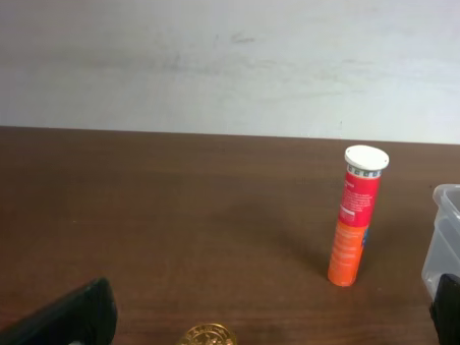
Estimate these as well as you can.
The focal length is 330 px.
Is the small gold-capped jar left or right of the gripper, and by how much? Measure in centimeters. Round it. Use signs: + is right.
-5
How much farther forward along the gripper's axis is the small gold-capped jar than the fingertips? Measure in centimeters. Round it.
10
